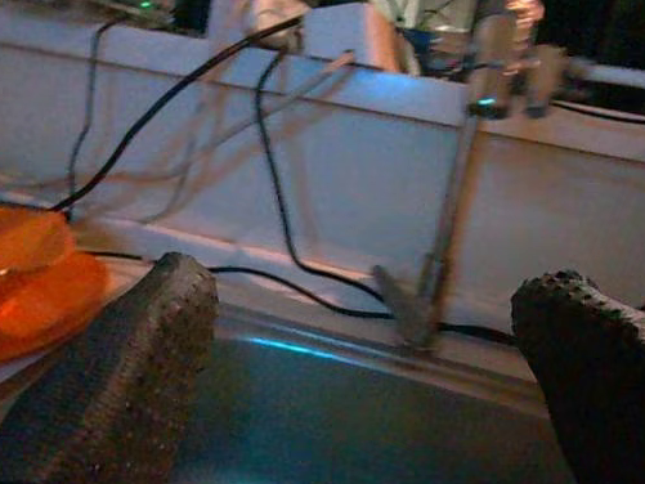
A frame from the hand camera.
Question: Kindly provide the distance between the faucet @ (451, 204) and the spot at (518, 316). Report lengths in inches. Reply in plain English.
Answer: Measured in 3D, the distance from the faucet @ (451, 204) to the spot at (518, 316) is 13 inches.

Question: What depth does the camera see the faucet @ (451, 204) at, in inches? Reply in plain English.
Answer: The range from the camera to the faucet @ (451, 204) is 17 inches.

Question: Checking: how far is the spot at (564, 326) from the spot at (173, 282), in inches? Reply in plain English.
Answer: Straight-line distance, the spot at (564, 326) to the spot at (173, 282): 3 inches.

